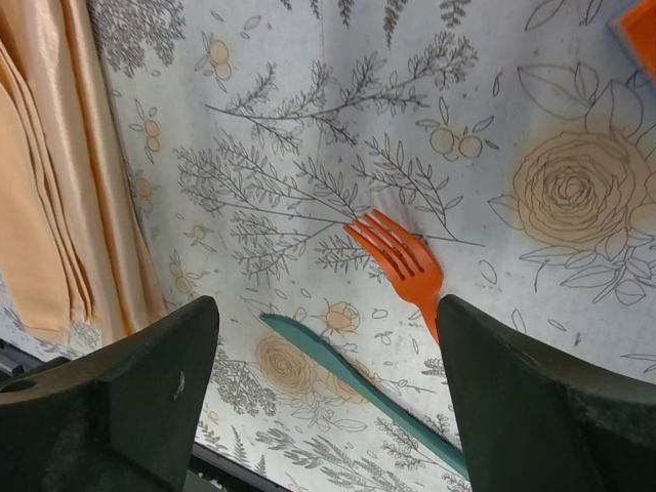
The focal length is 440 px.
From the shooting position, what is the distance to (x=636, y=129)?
5.34 inches

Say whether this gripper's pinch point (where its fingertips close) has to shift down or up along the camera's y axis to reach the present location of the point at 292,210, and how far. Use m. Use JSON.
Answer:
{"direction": "up", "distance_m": 0.037}

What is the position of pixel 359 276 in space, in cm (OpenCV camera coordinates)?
(1.4, 1.4, 20.4)

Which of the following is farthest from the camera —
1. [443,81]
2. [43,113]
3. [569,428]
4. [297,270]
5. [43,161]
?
[43,161]

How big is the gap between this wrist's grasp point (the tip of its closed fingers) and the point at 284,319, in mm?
92

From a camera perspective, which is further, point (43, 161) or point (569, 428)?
point (43, 161)

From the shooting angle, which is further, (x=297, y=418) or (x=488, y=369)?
(x=297, y=418)

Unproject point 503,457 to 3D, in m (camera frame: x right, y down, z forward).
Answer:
(0.037, 0.045, 0.093)

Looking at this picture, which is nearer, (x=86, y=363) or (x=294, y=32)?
(x=86, y=363)

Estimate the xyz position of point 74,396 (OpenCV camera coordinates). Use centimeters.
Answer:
(-4.0, 2.4, 6.9)

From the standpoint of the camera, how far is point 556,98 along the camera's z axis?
143mm

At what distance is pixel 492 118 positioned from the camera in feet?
0.504

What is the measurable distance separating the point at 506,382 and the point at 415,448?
0.159 m

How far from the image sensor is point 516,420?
87 mm

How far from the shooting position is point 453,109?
0.158 metres

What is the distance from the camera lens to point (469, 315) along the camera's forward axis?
11.9 cm

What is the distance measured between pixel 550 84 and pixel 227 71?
0.428ft

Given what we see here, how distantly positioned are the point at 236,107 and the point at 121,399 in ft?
0.492

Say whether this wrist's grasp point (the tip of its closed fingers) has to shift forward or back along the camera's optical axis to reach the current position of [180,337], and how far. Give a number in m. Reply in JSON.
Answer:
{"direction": "back", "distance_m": 0.036}

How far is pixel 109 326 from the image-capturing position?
0.956 ft

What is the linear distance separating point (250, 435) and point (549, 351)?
9.66 inches

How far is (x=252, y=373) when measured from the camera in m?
0.268

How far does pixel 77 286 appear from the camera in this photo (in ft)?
1.004

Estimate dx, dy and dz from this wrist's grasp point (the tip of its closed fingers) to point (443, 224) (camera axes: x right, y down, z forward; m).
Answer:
(0.046, -0.028, 0.027)

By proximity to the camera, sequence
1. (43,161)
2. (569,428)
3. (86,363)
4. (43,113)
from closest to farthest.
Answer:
1. (569,428)
2. (86,363)
3. (43,113)
4. (43,161)

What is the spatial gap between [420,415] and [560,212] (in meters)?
0.121

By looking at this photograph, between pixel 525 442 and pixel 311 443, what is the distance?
0.681 ft
